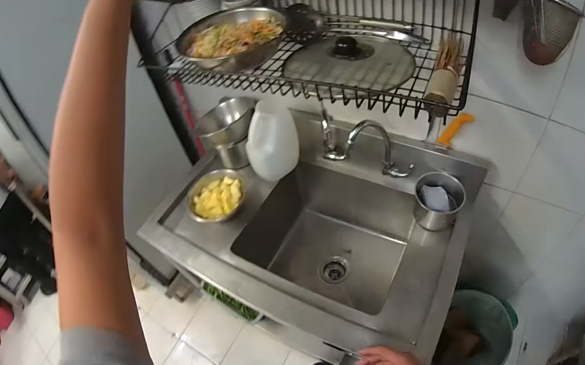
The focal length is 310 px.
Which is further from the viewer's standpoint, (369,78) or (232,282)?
(232,282)

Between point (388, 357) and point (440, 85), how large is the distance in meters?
0.457

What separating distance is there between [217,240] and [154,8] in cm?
73.7

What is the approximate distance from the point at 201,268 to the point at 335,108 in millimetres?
637

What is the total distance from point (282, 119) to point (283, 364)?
1.095 metres

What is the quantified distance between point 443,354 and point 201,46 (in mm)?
1207

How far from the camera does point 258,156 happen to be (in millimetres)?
957

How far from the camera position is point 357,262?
108.8 centimetres

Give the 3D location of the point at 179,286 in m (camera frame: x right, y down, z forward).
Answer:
(-0.596, 0.544, 1.468)

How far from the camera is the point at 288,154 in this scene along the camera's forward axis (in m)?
0.997

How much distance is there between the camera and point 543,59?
38.6 centimetres

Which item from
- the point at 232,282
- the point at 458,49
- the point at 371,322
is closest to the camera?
the point at 458,49

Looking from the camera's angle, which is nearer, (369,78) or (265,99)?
(369,78)

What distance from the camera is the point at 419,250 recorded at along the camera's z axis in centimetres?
78.3

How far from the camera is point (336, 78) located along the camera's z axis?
57.2 centimetres

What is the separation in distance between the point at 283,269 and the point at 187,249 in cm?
43.8

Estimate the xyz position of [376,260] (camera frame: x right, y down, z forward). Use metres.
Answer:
(0.302, 0.286, 1.064)

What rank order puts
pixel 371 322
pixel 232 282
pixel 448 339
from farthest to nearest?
pixel 448 339, pixel 232 282, pixel 371 322

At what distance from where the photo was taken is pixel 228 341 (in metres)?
1.349

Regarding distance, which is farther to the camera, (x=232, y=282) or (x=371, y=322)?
(x=232, y=282)

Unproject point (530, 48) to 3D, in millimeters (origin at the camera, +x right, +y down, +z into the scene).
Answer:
(426, -245, 391)

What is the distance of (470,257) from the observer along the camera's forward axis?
98.2cm

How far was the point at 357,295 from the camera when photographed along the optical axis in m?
1.041
